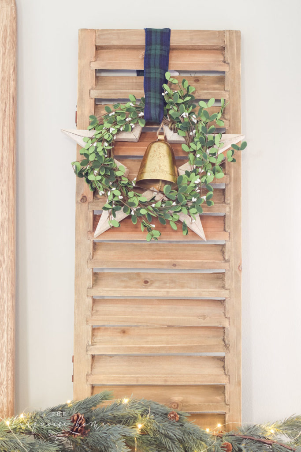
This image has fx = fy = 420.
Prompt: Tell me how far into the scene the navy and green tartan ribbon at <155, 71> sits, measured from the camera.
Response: Roughly 107.7 cm.

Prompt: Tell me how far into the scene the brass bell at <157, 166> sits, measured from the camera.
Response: Roughly 100.5 cm.

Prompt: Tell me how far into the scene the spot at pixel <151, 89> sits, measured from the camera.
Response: Roughly 106.6 cm.

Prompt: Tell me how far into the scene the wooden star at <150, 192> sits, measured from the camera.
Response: Roughly 107.0 cm.

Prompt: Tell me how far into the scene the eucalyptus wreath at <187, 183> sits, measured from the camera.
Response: Roughly 101.9 cm.

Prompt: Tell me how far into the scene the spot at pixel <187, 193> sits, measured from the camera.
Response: Roughly 102.5 cm.

